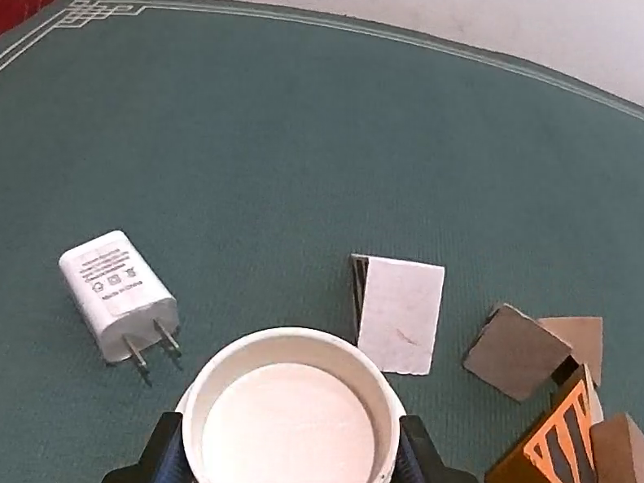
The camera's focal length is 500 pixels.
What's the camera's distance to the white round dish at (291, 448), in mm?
112 millimeters
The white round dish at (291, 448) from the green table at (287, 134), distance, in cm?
21 centimeters
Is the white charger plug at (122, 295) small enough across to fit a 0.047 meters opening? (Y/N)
Y
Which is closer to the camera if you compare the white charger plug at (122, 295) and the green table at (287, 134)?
the white charger plug
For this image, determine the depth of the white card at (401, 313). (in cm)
18 centimeters
